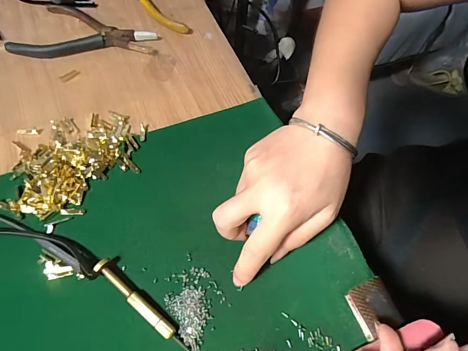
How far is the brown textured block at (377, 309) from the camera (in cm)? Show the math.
Edge pixels: (371, 278), (397, 329)
Real size parallel to the image plane ≈ 4.3 cm
Size in pixels = √((397 - 371)² + (329 - 278)²) = 57 px
Focal length ≈ 330 px
Depth = focal length · real size / size in pixels = 330 · 4.3 / 57 = 24.9 cm
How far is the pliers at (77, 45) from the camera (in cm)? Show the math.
Edge pixels: (4, 42), (154, 41)
Real size parallel to the image plane ≈ 16.9 cm
Size in pixels = √((154 - 4)² + (42 - 41)²) = 150 px
Depth = focal length · real size / size in pixels = 330 · 16.9 / 150 = 37.2 cm
